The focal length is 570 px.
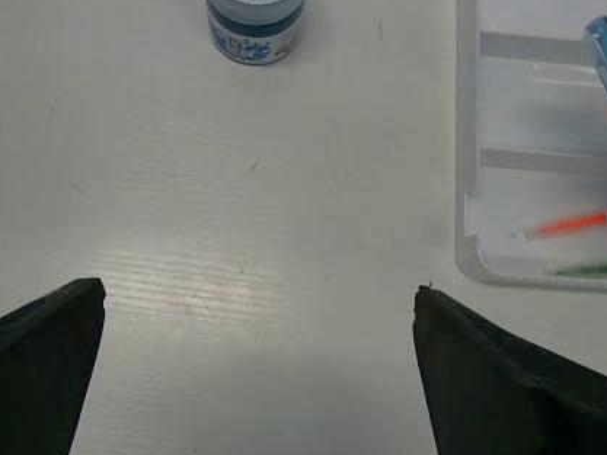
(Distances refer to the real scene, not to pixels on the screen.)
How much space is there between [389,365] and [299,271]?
0.082 meters

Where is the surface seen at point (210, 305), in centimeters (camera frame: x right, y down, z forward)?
(-5.9, 5.0, 35.8)

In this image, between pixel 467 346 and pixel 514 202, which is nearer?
pixel 467 346

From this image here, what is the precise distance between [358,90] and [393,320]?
0.157 metres

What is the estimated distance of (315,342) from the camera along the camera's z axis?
14.16 inches

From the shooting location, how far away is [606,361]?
0.374 metres

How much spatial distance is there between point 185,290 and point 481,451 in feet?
0.918

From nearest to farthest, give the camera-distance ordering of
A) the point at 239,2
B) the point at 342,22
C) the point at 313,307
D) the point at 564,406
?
the point at 564,406 → the point at 239,2 → the point at 313,307 → the point at 342,22

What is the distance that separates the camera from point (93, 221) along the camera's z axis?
1.185 ft

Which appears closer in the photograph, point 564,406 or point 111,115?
point 564,406

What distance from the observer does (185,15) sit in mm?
394

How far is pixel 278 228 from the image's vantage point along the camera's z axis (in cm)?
37.2

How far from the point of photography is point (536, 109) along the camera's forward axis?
399 millimetres

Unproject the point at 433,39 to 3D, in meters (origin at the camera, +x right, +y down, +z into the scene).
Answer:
(0.091, -0.132, 0.408)

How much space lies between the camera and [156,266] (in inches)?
14.16

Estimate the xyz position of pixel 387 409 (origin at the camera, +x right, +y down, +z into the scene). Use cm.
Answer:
(5.2, 11.3, 35.6)

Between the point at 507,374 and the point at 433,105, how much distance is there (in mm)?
333

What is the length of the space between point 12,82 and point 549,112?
0.366 meters

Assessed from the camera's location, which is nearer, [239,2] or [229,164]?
[239,2]

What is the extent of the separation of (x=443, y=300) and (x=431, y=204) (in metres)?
0.262

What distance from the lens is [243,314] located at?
359 mm

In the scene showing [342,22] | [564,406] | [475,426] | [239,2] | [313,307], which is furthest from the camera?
[342,22]

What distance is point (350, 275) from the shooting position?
370 mm
